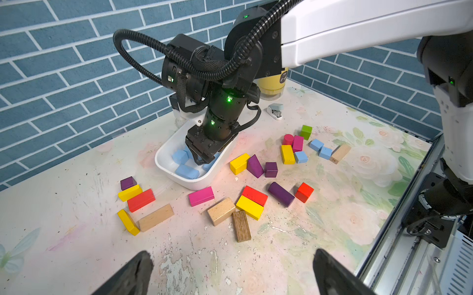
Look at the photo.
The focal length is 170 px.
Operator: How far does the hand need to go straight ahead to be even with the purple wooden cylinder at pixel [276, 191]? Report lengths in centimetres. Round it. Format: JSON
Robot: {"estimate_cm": 26}
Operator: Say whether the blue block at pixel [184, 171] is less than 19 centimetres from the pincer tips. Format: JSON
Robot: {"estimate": false}
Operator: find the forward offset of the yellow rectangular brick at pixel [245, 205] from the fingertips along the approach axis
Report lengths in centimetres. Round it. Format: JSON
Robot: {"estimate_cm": 23}
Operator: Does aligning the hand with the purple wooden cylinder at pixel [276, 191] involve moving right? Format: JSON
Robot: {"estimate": true}
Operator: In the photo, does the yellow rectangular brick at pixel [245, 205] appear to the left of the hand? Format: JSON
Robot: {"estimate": false}
